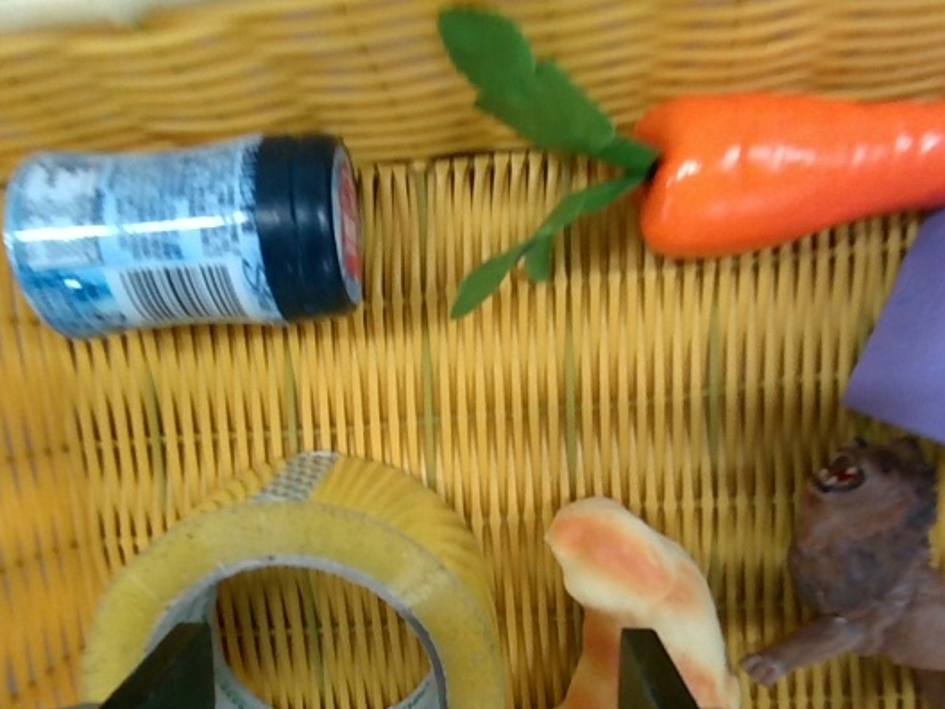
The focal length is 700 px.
The TCP, moving up or down in the tool frame to center on the tape @ (349, 518), needs to go 3 cm up.
Relative to the end effector, the yellow basket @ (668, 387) falls on the right.
Centering the tool tip on the tape @ (349, 518) calls for a sideways translation of 2 cm to the left.
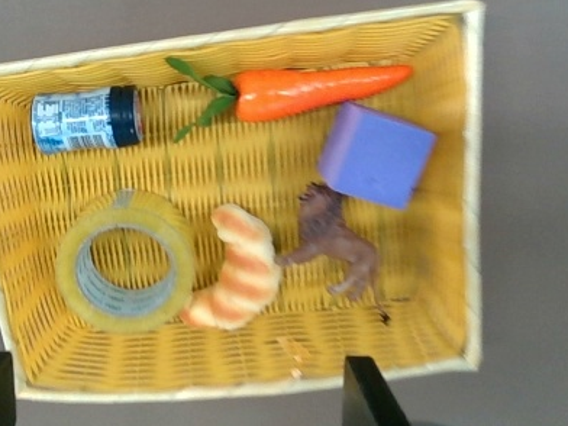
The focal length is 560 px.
Relative to the end effector, the tape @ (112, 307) falls on the left.
Centering the tool tip on the yellow basket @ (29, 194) calls for a sideways translation of 15 cm to the left.
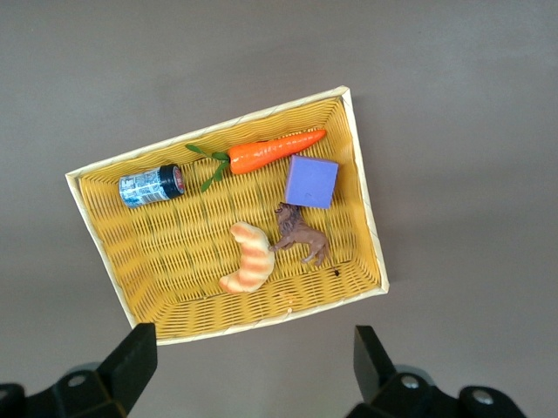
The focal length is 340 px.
Relative to the end effector, the yellow basket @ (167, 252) falls on the left.
